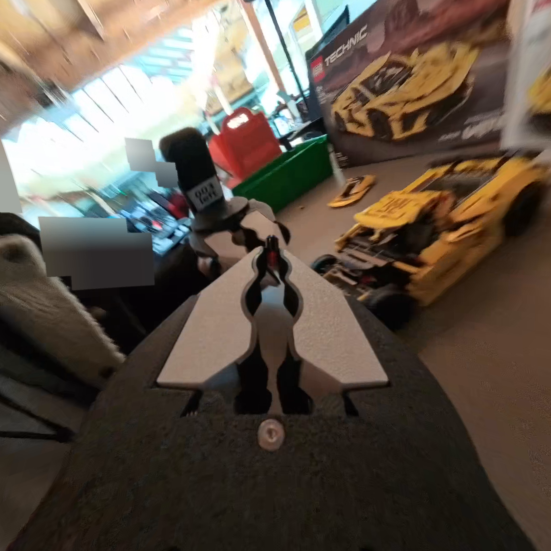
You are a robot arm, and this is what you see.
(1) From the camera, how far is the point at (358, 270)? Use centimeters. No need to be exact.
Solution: 25 cm
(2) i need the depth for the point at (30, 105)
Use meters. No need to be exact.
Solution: 3.59 m
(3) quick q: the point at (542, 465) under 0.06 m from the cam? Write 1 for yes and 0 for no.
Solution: 0
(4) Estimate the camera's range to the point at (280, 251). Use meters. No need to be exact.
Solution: 0.13 m
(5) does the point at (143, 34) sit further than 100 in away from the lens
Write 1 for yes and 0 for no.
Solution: 1
